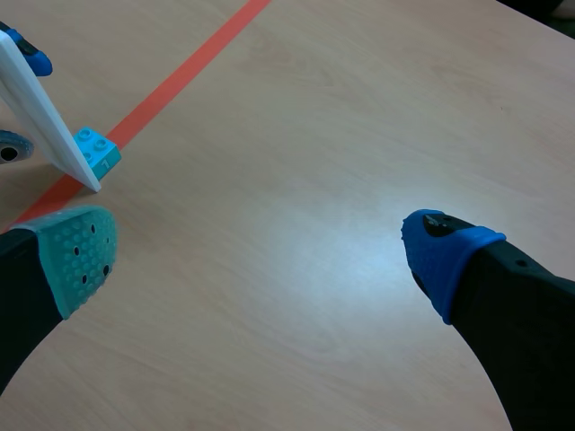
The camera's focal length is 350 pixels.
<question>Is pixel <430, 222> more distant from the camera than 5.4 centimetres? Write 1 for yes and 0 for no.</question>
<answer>1</answer>
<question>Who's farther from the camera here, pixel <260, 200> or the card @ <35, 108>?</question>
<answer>pixel <260, 200></answer>
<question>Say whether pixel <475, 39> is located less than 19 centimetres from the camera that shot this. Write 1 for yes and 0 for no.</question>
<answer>0</answer>
